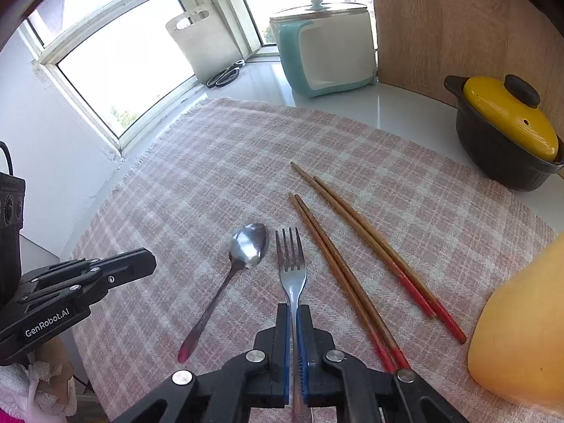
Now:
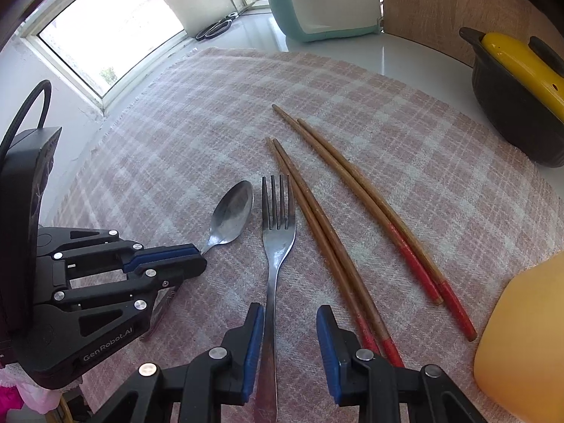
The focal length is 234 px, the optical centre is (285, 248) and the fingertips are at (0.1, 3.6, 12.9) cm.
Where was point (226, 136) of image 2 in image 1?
[252, 190]
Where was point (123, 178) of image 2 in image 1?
[153, 221]
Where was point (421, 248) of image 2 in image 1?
[416, 277]
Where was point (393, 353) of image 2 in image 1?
[401, 358]
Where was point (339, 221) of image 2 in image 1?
[353, 261]
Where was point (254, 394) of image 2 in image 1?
[292, 402]
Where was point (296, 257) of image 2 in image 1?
[321, 291]
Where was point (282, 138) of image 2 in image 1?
[302, 193]
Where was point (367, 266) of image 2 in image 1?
[376, 294]
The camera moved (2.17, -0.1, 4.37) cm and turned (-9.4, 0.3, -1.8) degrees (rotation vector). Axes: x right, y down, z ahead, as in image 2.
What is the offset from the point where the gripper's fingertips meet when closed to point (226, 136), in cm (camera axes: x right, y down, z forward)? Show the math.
Match in image 1: (252, 190)
Lens distortion: too large to triangulate
Depth ≈ 20.6 cm
Right of the camera ≈ -5.8 cm
Down from the camera ≈ -11.0 cm
Offset = (right, down, depth) - fingertips = (-5.8, -11.0, 20.6) - (0.1, 3.6, 12.9) = (-5.9, -14.6, 7.7) cm
Between the fingers? no
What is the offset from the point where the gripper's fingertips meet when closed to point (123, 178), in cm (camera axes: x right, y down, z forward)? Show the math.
Match in image 1: (153, 221)
Lens distortion: too large to triangulate
Depth ≈ 23.9 cm
Right of the camera ≈ -21.0 cm
Down from the camera ≈ -9.1 cm
Offset = (right, down, depth) - fingertips = (-21.0, -9.1, 23.9) - (0.1, 3.6, 12.9) = (-21.1, -12.7, 11.0) cm
Between the fingers? no
